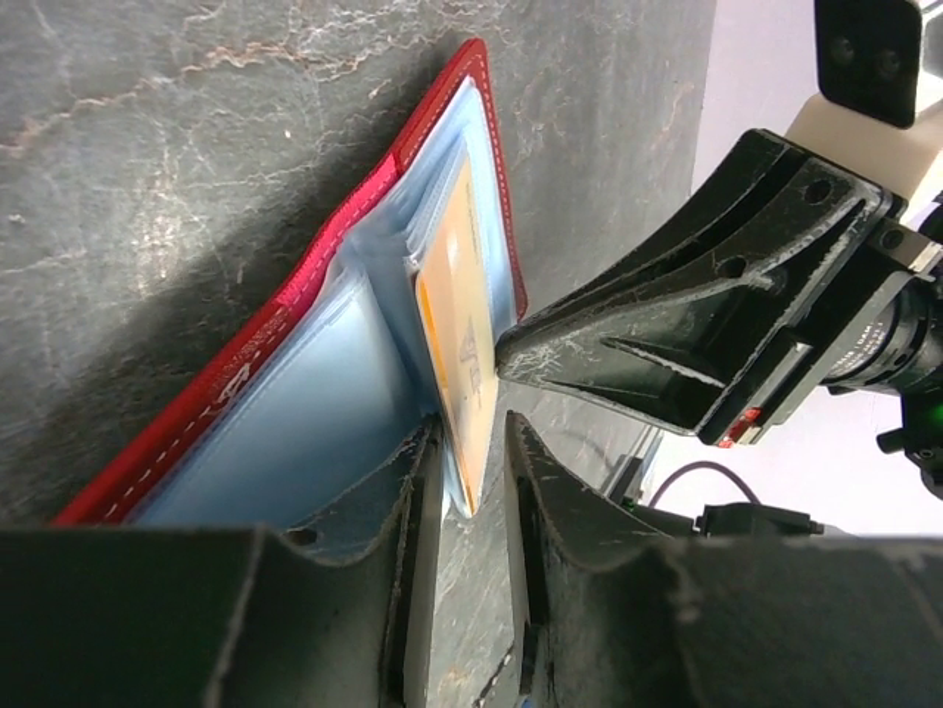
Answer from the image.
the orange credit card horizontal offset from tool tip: left: 5 mm
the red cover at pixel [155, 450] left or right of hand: left
